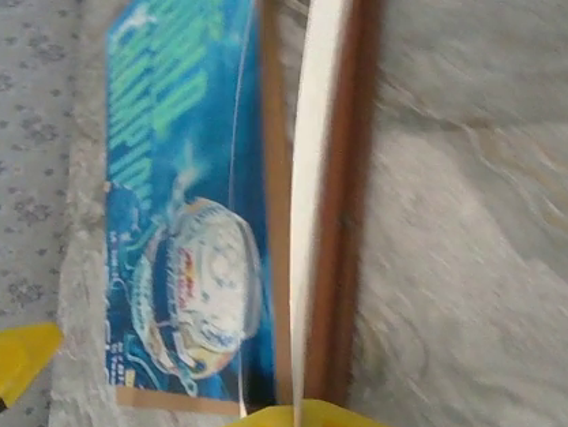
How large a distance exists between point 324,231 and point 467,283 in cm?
8.9

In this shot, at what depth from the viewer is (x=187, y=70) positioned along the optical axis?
1.509 ft

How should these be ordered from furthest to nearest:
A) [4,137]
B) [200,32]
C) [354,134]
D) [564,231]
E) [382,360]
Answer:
[4,137], [200,32], [354,134], [382,360], [564,231]

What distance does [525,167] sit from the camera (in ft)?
0.710

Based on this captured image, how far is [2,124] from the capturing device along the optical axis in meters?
0.732

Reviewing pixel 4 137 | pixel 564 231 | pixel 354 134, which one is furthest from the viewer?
pixel 4 137

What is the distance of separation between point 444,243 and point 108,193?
440mm

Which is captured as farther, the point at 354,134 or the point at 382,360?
the point at 354,134

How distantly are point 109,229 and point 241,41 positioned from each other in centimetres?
28.3

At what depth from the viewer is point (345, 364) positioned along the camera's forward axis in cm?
28.7

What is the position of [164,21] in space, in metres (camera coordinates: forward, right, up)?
(0.507, -0.113, 0.181)

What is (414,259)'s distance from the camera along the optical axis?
0.257m

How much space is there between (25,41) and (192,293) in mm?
528

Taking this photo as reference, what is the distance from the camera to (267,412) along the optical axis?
0.279 feet

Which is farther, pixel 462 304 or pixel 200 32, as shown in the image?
pixel 200 32

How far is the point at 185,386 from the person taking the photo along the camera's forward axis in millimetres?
421

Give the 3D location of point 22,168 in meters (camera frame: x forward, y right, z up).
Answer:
(0.749, -0.367, 0.063)

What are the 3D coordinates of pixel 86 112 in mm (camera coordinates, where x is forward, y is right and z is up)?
(682, -251, 128)

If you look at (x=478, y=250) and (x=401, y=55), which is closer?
(x=478, y=250)

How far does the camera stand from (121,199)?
1.837 feet

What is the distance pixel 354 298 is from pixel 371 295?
1.1 cm

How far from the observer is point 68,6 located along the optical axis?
0.778 metres

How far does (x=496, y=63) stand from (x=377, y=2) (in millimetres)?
88
